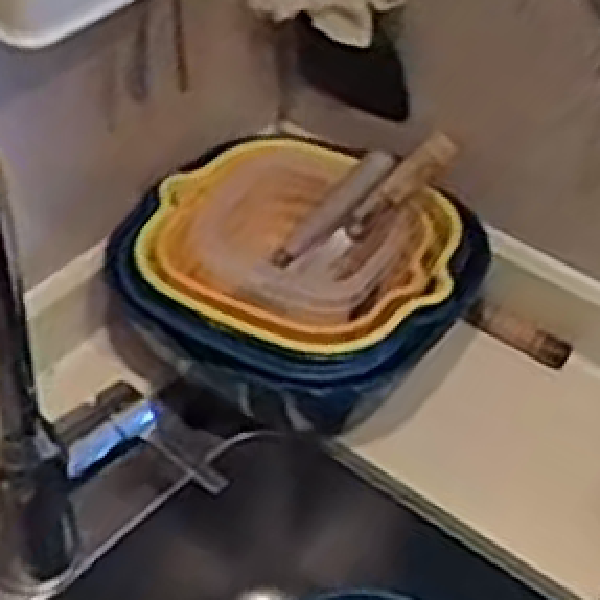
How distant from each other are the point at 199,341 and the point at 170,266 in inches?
2.37

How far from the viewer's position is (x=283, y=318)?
0.831 m

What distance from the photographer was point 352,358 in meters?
0.809

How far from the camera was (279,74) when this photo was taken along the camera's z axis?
957mm

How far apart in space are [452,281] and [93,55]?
0.272 m

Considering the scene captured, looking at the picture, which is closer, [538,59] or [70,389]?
[538,59]

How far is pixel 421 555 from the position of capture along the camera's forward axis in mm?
927

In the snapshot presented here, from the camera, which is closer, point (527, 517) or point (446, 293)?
point (446, 293)

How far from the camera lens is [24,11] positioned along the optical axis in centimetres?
67.1

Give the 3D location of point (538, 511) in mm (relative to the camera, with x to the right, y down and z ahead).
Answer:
(170, 151, 929)

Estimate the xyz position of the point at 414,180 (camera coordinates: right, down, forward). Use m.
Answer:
(0.077, -0.080, 0.868)

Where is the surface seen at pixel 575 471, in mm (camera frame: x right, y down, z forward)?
(196, 122, 923)

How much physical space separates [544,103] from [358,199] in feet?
0.465

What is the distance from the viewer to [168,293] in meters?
0.838

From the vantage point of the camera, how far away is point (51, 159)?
89.8 cm

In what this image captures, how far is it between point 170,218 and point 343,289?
0.438ft

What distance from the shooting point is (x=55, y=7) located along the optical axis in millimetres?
671

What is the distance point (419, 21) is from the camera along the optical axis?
87.7cm

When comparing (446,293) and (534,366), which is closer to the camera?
(446,293)

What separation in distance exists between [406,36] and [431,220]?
0.129m

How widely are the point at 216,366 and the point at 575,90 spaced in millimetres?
298
